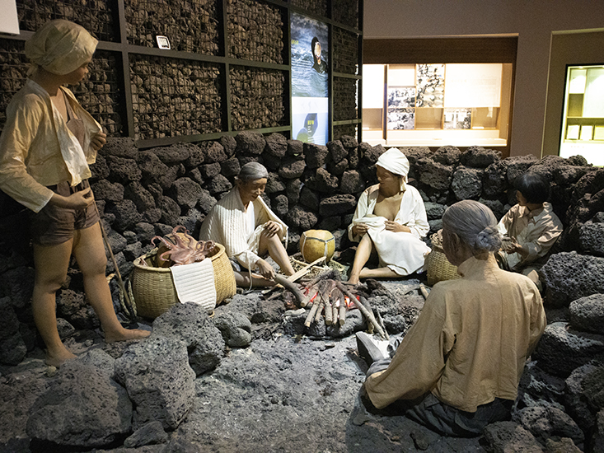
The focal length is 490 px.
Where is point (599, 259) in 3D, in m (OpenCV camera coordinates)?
(2.12, 0.24, 3.53)

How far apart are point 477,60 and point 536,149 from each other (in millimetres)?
1957

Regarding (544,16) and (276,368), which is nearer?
(276,368)

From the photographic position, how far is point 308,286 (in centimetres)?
485

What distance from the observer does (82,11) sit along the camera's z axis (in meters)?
3.89

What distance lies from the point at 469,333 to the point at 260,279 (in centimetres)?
278

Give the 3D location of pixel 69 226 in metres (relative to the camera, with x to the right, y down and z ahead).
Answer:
(-1.57, 0.00, 3.33)

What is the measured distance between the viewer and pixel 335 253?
641cm

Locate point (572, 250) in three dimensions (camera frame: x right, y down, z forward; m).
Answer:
(2.20, 0.20, 4.03)

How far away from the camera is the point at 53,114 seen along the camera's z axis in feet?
10.2

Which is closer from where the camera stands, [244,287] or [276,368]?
[276,368]

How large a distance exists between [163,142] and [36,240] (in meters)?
1.70

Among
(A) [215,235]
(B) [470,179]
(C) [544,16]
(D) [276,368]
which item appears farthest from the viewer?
(C) [544,16]

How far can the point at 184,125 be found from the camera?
497 centimetres

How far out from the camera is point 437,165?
6214mm

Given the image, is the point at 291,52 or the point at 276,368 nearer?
the point at 276,368

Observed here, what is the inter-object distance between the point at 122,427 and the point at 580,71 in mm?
9697

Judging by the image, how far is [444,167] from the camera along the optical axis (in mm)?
6203

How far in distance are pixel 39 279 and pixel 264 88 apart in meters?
3.70

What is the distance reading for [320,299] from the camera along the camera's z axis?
14.7 feet

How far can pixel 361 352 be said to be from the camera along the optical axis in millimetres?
3691

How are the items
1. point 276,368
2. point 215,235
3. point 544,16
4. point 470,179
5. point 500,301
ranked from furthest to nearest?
1. point 544,16
2. point 470,179
3. point 215,235
4. point 276,368
5. point 500,301

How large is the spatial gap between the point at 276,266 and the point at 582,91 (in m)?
7.29
